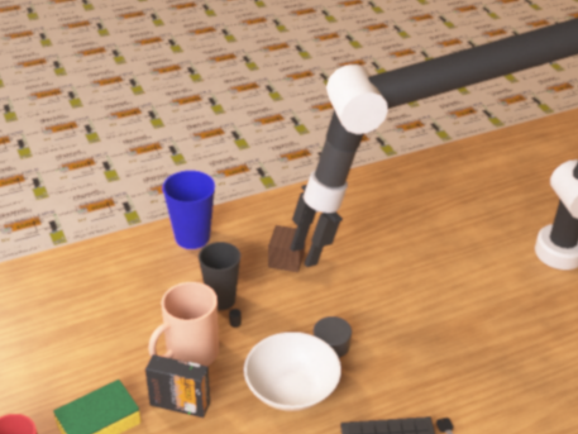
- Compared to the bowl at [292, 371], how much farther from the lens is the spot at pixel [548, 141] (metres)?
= 0.5
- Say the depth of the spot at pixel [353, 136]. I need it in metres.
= 1.2
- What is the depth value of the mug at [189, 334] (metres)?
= 1.3
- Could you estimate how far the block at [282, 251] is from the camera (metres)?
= 1.5
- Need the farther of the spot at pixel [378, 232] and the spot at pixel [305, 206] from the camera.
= spot at pixel [378, 232]
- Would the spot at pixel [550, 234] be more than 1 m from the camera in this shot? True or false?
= true
